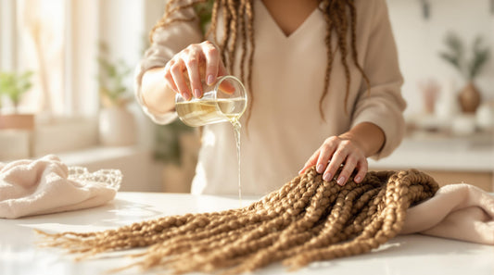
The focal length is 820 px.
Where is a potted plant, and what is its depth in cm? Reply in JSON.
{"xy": [115, 102], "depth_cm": 274.7}
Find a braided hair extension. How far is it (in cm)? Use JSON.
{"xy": [270, 225], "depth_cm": 120.9}
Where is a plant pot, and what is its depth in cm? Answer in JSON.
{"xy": [117, 127], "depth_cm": 275.1}
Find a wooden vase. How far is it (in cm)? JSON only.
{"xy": [469, 98], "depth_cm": 272.9}
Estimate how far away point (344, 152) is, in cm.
132.6
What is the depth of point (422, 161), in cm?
237.3
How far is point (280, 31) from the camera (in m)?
1.61
